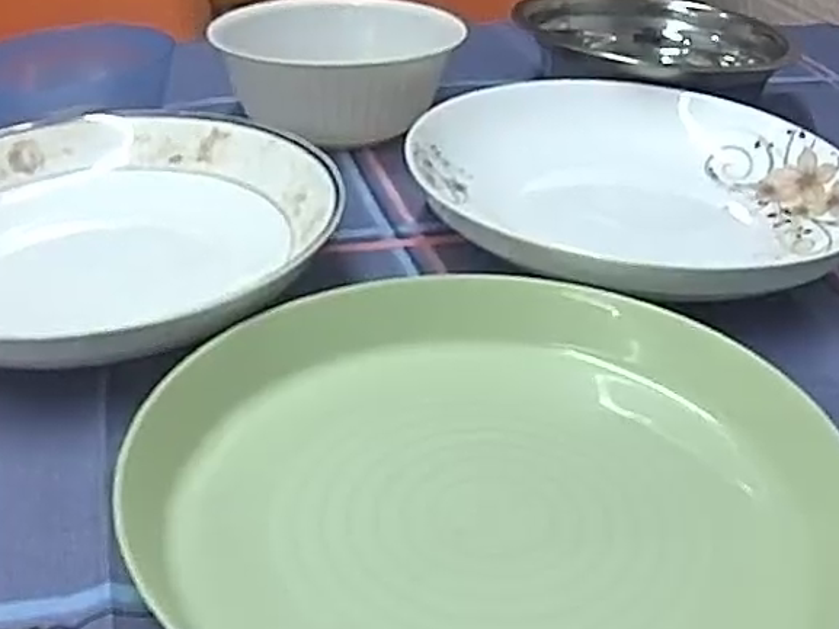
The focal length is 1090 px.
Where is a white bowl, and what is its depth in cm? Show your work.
Pixel: (338, 66)
Endpoints: (226, 72), (444, 72)
Apparent size = 444 - 226 = 218 px
Real size ≈ 9.1 cm
Depth = focal length × real size / apparent size = 1090 × 9.1 / 218 = 45.5 cm
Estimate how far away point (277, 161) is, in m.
0.385
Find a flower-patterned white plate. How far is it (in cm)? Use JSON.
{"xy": [640, 189], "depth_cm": 42.8}
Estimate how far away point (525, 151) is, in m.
0.432
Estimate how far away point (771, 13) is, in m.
1.082
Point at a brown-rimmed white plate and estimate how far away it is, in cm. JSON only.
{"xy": [87, 240], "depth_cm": 37.3}
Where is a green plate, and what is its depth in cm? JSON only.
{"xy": [495, 523], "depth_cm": 26.1}
